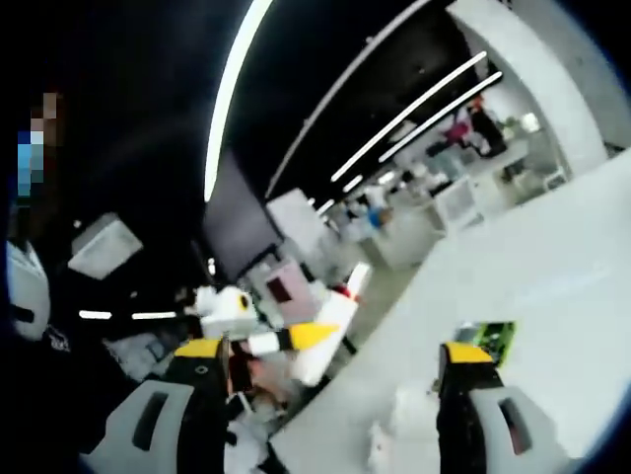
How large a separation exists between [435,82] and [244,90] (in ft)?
13.312

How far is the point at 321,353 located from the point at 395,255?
2881 mm

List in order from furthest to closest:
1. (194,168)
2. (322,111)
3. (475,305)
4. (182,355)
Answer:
1. (322,111)
2. (194,168)
3. (475,305)
4. (182,355)

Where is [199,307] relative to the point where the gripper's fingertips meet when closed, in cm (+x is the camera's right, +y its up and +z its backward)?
(-18.2, -2.4, -10.5)

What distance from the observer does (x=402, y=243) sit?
9.093ft

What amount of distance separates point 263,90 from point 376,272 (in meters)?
3.357

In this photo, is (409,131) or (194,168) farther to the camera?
(409,131)

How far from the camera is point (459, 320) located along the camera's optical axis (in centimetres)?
44.0

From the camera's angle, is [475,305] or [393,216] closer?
[475,305]

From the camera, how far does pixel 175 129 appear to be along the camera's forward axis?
1.429 meters

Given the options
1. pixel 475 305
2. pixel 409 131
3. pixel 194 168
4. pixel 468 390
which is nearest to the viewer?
pixel 468 390

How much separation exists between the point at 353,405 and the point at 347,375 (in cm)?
13.2

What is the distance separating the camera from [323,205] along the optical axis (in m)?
5.580

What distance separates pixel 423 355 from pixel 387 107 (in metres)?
4.449

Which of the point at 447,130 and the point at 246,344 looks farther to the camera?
the point at 447,130

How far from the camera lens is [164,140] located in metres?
1.425

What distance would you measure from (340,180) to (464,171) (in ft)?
10.382

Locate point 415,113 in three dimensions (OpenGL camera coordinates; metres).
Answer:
(2.098, 3.238, -3.945)

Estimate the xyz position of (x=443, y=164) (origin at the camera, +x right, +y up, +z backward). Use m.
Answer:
(2.648, 1.925, -4.025)

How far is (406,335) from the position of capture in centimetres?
54.8

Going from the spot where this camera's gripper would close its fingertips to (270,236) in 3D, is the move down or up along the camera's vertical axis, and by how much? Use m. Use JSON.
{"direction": "up", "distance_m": 0.088}

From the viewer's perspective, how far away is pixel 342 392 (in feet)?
1.555

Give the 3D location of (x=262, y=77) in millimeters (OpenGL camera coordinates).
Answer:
(-716, 1869, -1645)

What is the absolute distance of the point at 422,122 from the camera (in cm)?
401.1

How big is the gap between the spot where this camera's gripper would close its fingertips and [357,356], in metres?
0.565

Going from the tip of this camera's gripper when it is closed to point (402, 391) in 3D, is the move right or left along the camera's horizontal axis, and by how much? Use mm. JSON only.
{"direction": "right", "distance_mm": 152}

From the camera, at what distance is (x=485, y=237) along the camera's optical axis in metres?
0.687
